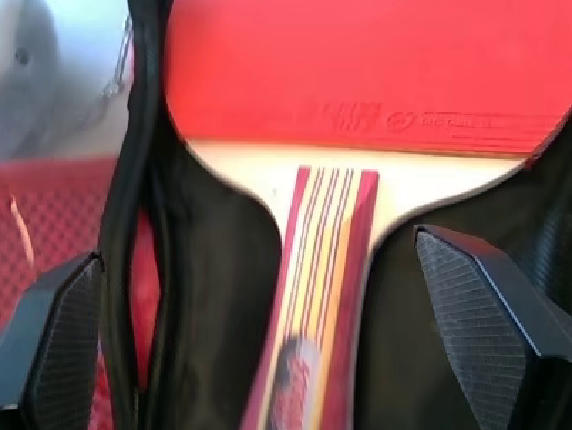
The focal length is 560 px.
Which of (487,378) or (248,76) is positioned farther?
(248,76)

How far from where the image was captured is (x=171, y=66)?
0.210 metres

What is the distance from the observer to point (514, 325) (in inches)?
3.23

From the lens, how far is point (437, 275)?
0.114 meters

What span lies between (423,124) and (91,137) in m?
0.121

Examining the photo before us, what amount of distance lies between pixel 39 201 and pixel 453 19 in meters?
0.157

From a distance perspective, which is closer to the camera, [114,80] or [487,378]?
[487,378]

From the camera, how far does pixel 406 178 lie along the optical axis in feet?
0.575

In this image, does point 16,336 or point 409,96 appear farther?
point 409,96

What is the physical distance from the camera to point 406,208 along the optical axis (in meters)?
0.172

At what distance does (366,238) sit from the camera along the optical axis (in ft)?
0.564

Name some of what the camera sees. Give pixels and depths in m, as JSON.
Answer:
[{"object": "open case", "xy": [178, 353], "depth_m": 0.186}, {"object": "paddle", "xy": [386, 6], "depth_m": 0.193}]

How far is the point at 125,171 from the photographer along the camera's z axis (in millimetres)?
198

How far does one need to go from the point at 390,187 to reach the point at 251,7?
87mm

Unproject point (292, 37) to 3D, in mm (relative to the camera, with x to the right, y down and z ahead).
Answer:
(2, -63, 200)

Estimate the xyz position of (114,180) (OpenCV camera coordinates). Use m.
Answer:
(-0.062, -0.012, 0.199)

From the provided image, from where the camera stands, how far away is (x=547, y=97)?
0.557ft

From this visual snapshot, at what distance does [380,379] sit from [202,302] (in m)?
0.063
